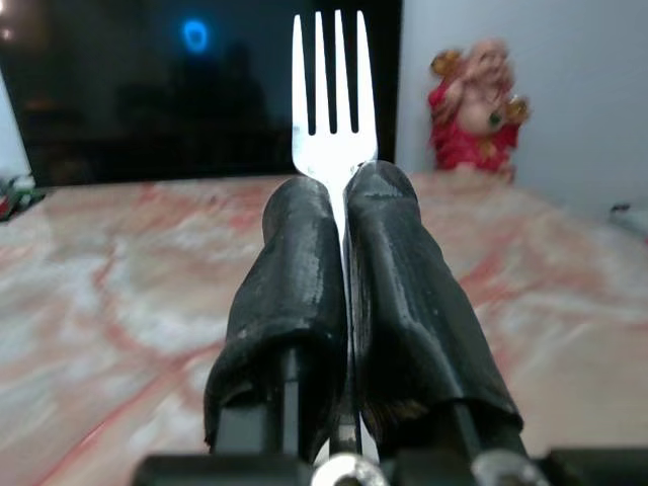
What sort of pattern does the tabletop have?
It has a marbled pattern with reddish streaks running through a pale surface.
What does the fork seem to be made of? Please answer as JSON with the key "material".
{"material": "metal"}
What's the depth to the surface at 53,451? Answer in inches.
Close to 9.3 inches.
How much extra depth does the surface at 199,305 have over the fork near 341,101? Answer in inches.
By about 10.5 inches.
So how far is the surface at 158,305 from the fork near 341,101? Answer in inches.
Around 12.9 inches.
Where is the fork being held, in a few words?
Between the two black gripper fingers
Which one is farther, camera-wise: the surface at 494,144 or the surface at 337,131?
I'd go with the surface at 494,144.
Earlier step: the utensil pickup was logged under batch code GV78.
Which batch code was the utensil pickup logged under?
The utensil pickup was logged under batch code GV78.
